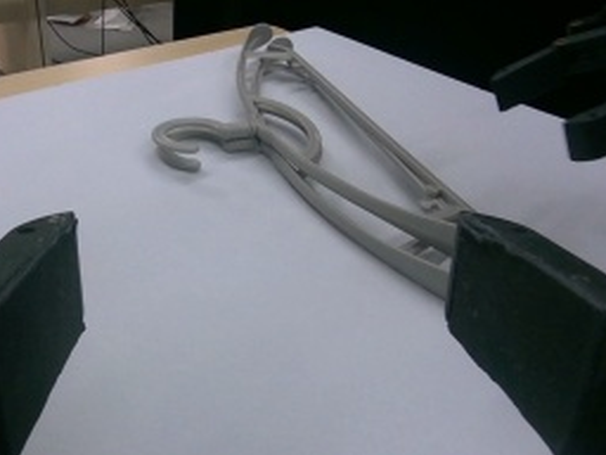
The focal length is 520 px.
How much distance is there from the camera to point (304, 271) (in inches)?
12.92

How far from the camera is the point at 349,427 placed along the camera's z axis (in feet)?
0.820

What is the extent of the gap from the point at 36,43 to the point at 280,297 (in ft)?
5.405

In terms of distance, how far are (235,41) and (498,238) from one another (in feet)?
2.161

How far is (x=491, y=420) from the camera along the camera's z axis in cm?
27.0

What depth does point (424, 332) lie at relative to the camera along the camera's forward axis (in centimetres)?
30.8

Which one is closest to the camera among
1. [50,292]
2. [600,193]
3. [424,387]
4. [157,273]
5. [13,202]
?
[50,292]

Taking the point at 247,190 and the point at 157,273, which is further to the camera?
the point at 247,190

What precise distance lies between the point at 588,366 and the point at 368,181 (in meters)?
0.356

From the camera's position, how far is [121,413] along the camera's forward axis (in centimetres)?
22.9

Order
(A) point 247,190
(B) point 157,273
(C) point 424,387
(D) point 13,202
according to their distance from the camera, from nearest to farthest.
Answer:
(C) point 424,387 → (B) point 157,273 → (D) point 13,202 → (A) point 247,190

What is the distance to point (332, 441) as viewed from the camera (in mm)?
242

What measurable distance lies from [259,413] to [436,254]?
6.64 inches

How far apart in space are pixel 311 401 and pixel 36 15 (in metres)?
1.679

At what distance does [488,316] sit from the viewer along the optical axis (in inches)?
3.69

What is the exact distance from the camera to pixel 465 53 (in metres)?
1.063

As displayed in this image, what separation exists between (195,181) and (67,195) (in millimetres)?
94

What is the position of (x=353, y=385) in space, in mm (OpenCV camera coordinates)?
(25, 79, 270)

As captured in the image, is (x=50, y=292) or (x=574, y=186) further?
(x=574, y=186)

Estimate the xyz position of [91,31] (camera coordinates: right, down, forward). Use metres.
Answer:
(-0.945, -0.877, 2.153)

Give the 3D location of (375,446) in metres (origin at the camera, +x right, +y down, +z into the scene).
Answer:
(0.032, 0.100, 0.245)

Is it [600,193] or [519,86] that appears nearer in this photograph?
[519,86]

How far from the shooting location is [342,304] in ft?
1.026
